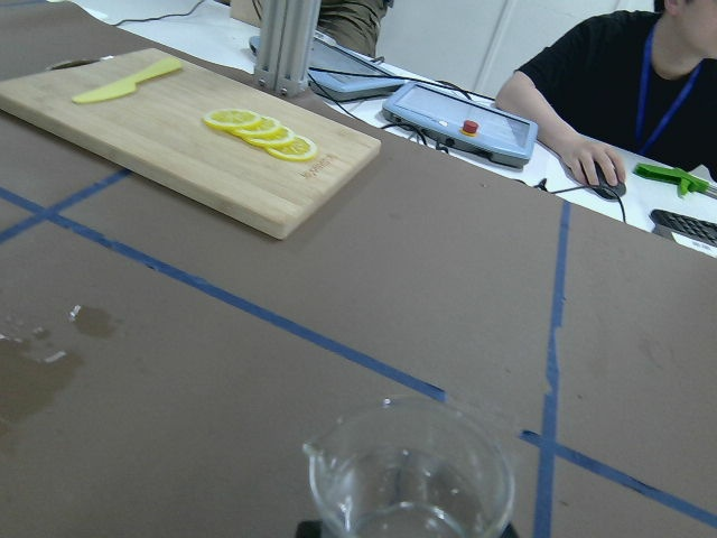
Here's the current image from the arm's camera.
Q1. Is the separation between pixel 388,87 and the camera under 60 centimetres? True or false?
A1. False.

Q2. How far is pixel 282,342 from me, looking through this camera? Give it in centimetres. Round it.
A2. Approximately 35 centimetres.

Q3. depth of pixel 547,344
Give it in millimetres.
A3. The camera is 417 millimetres from pixel 547,344.

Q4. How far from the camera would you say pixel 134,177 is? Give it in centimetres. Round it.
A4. Roughly 46 centimetres.

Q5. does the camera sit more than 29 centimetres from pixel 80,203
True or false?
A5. True.

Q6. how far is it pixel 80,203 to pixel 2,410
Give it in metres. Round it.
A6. About 0.20 metres, straight-line.

